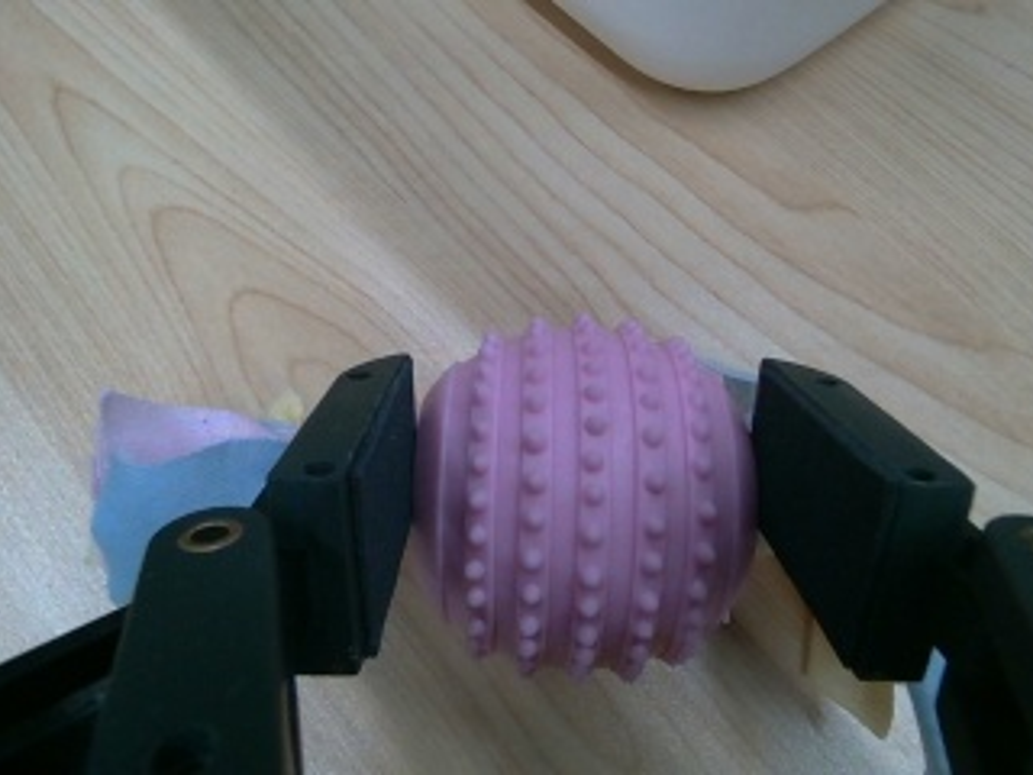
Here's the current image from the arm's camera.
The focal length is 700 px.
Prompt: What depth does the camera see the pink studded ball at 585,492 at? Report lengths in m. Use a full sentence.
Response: Looking through the camera, the pink studded ball at 585,492 is about 0.087 meters away.

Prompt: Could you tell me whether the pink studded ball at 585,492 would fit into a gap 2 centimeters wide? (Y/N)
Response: N

